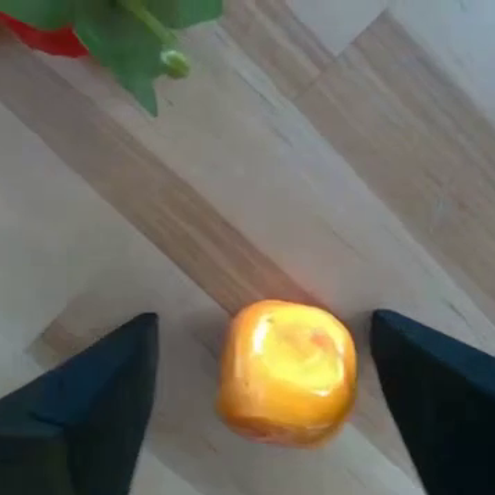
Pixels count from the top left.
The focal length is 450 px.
1. What's the range from the camera to the small orange-yellow toy fruit at (287, 381)? (Unit: millimetres) No need to be exact. Write numbers in words.
Eighty-six millimetres.
2. Any idea how wide the small orange-yellow toy fruit at (287, 381) is? (Unit: millimetres) No need to be exact. Write numbers in words.
Twenty-seven millimetres.
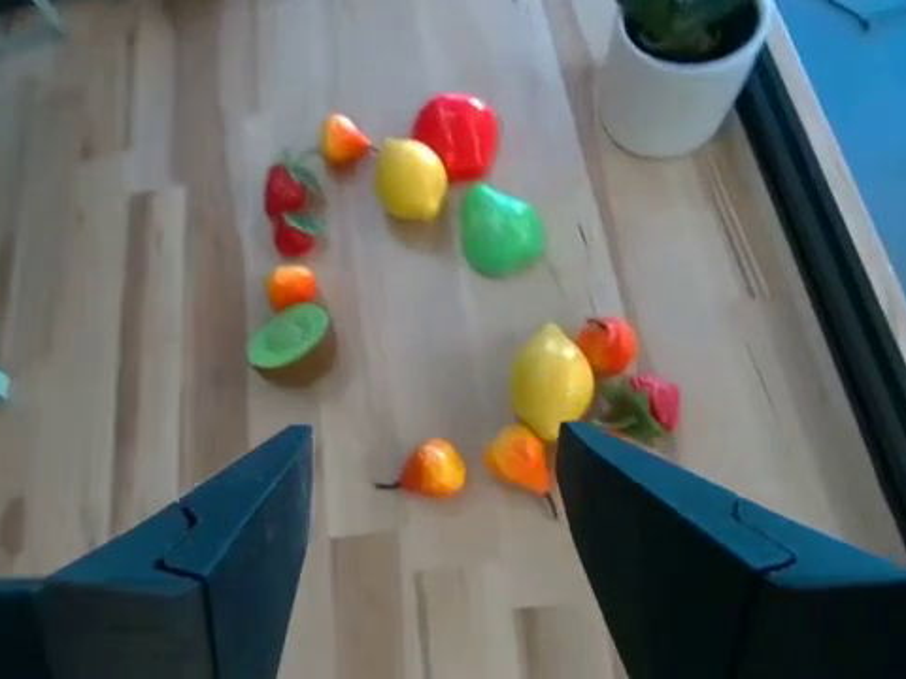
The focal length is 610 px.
3. What's the range from the camera to the yellow lemon at (550, 370)? (Unit: millimetres) No need to be exact. Write numbers in words.
Three hundred two millimetres.
4. Any idea how wide the yellow lemon at (550, 370) is? (Unit: millimetres) No need to be exact. Write numbers in words.
Forty-three millimetres.
